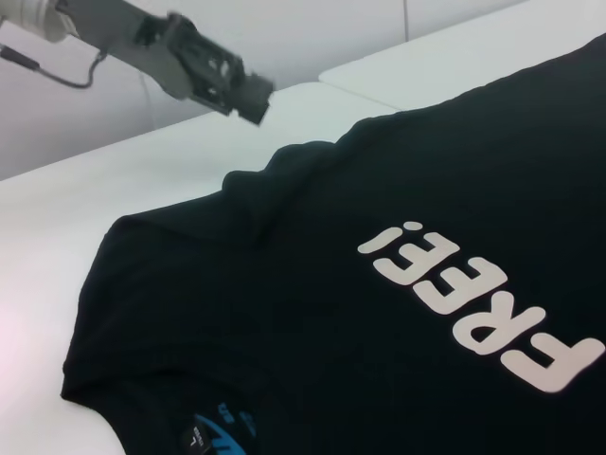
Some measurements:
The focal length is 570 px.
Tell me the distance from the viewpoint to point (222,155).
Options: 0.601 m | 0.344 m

0.601 m

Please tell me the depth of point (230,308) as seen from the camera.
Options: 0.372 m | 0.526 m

0.372 m

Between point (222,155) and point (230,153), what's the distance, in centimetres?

0.9 cm

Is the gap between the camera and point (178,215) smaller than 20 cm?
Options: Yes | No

No

